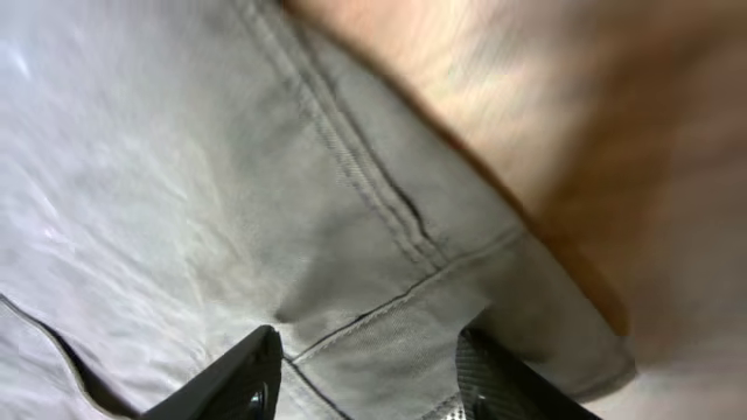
how far ahead along the gripper direction is the grey shorts near (239, 196) 0.032 m.
How far do you have to raise or lower the gripper, in its own frame, to point straight at the grey shorts near (239, 196)? 0.027 m up.
How far do the fingertips need to slide left or right to match up with the grey shorts near (239, 196)? 0.039 m left.
